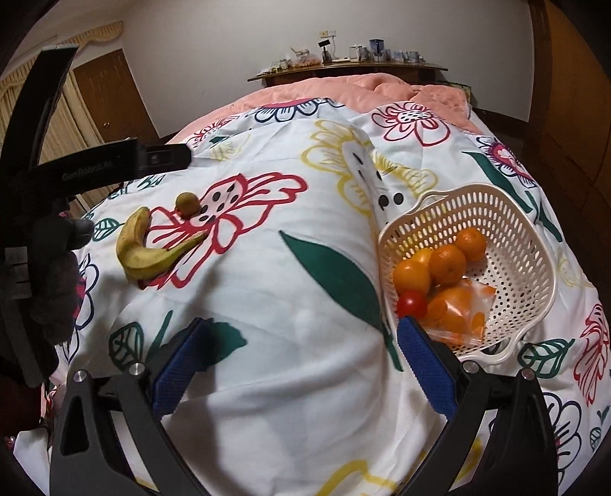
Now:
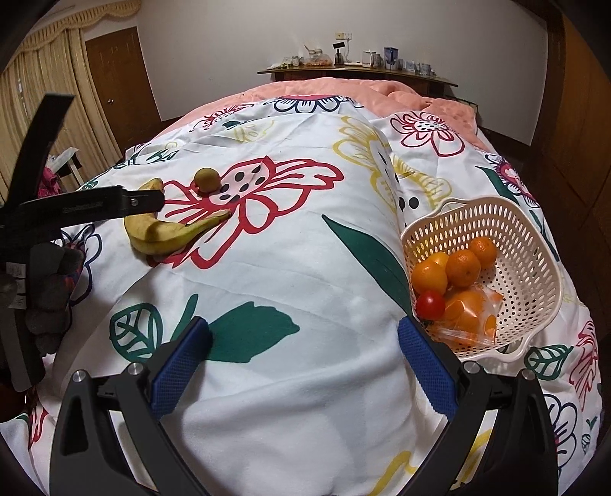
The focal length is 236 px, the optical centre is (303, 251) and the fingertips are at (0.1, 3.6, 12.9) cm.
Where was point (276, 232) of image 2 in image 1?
[237, 251]
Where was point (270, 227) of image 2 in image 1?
[234, 246]
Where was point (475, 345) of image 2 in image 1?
[461, 345]
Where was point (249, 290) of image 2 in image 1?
[210, 307]
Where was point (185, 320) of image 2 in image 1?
[161, 333]
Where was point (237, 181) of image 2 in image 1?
[215, 201]
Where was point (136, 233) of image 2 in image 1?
[126, 261]
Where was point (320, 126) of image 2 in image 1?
[293, 134]
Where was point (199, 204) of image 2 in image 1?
[181, 227]
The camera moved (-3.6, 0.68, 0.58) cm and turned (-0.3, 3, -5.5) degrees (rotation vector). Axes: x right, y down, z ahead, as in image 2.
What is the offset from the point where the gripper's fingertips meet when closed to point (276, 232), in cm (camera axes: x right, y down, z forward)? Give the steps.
Same point in image 1: (237, 251)
Lens distortion: small
With the camera's turn undone = (237, 251) rotated by (0.3, -3, 5.5) degrees = (224, 243)
Shift in x = 224 - 276 = -52 px
Pixels from centre = 224 - 303 = -79 px
Depth = (focal length * move right - pixels from centre * move ahead) / shift = (236 * (-3.6) - (-79) * 0.58) / (-52) = (-849.6 - (-45.82)) / (-52) = -803.78 / (-52) = 15.5 cm
Right of the camera = (x - centre x) * depth / focal length = (276 - 303) * 15.5 / 236 = -1.8 cm
Down from the camera = (y - centre y) * depth / focal length = (232 - 251) * 15.5 / 236 = -1.2 cm
From the fingertips = (right, down, depth) - fingertips = (-1.8, -1.2, 15.5) - (0.1, 3.6, 12.9) = (-1.9, -4.8, 2.6) cm
Would the fingertips close on that exact spot? no
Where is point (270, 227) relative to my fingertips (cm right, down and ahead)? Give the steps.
Same point in image 1: (234, 246)
Lens distortion: small
With the camera's turn undone = (234, 246) rotated by (0.3, -3, 5.5) degrees = (221, 237)
Shift in x = 221 - 270 = -49 px
Pixels from centre = 221 - 303 = -82 px
Depth = (focal length * move right - pixels from centre * move ahead) / shift = (236 * (-3.6) - (-82) * 0.58) / (-49) = (-849.6 - (-47.56)) / (-49) = -802.04 / (-49) = 16.4 cm
Right of the camera = (x - centre x) * depth / focal length = (270 - 303) * 16.4 / 236 = -2.3 cm
Down from the camera = (y - centre y) * depth / focal length = (227 - 251) * 16.4 / 236 = -1.7 cm
From the fingertips = (right, down, depth) - fingertips = (-2.3, -1.7, 16.4) - (0.1, 3.6, 12.9) = (-2.4, -5.3, 3.5) cm
Would the fingertips close on that exact spot? no
